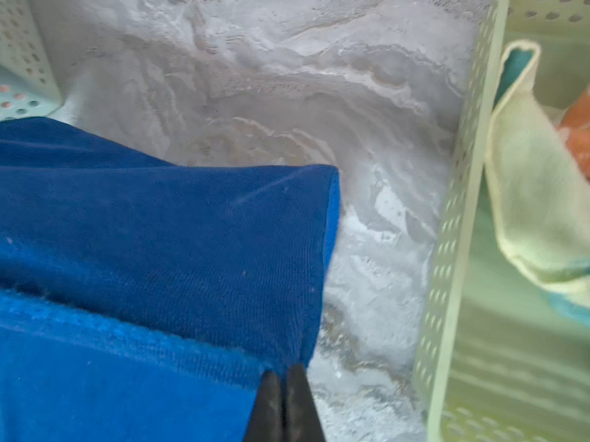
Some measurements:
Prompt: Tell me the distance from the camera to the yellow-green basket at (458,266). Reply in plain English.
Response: The depth at the yellow-green basket at (458,266) is 6.7 inches.

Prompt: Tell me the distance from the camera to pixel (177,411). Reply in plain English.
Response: The depth at pixel (177,411) is 9.8 inches.

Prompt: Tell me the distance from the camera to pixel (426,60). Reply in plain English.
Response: The depth at pixel (426,60) is 10.6 inches.

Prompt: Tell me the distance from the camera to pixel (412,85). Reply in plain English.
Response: The depth at pixel (412,85) is 10.6 inches.

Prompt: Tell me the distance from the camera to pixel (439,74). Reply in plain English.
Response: The depth at pixel (439,74) is 10.5 inches.

